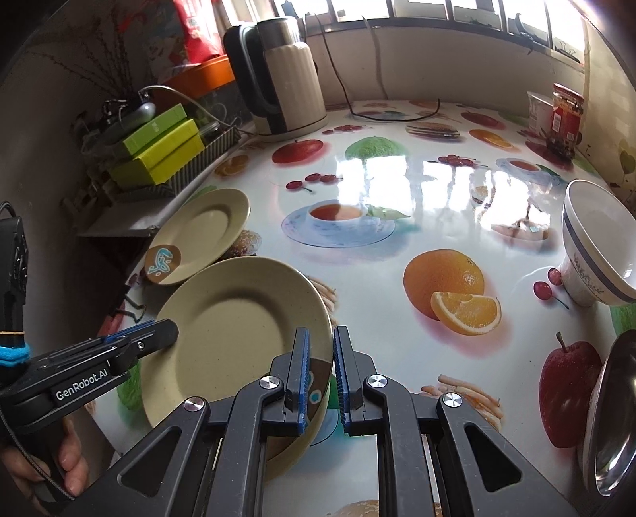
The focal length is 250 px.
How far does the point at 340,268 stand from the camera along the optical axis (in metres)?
0.19

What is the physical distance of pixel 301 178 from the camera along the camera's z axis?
293 millimetres

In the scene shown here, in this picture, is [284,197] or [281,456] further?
[284,197]

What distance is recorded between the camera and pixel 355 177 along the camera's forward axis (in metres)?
0.27

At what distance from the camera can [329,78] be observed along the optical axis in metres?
0.47

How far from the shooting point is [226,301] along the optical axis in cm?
16.9

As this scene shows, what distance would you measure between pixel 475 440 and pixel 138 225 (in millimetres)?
510

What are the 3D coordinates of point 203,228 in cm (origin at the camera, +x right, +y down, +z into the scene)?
(-13.6, -5.0, 26.6)

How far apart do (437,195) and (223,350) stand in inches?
9.36

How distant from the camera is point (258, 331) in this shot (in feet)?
0.49

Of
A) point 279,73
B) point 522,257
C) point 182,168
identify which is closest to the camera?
point 522,257

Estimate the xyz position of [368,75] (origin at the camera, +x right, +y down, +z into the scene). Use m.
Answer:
(0.124, -0.476, 0.450)

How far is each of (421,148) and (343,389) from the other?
324mm

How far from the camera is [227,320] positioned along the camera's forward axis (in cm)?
16.0

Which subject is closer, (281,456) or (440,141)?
(281,456)

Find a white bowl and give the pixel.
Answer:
(596,247)

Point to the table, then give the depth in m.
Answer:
(398, 207), 0.223 m

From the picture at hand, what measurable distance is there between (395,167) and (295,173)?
0.423ft

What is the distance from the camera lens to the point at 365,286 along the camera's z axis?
7.03 inches
